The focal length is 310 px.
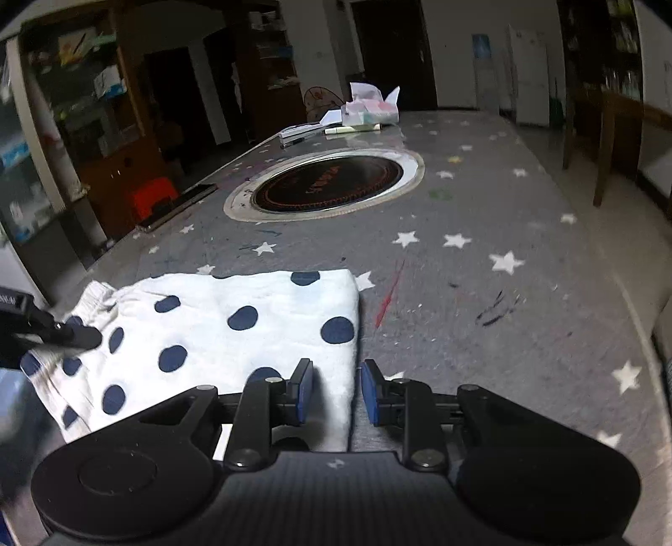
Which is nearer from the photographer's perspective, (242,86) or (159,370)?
(159,370)

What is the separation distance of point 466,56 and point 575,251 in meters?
4.750

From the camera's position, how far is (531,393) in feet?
0.466

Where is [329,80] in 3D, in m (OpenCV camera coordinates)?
(-0.067, -2.778, 3.464)

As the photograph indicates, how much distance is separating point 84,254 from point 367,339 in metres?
2.023

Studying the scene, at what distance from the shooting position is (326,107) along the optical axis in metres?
3.669

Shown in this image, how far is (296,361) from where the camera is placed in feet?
0.507

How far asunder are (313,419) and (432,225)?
22.7cm

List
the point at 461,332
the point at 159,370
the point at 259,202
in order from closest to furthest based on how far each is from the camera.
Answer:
the point at 159,370
the point at 461,332
the point at 259,202

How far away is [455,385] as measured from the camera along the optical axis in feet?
0.523

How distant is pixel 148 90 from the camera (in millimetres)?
3147

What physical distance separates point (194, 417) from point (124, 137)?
262.7 centimetres

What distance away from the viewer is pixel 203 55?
349.4 cm

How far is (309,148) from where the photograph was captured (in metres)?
0.641

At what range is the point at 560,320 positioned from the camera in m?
0.173

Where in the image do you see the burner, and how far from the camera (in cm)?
(328, 185), 44.5 cm

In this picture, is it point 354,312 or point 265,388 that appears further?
point 354,312

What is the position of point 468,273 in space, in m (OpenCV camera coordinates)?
(0.104, -0.013, 0.229)
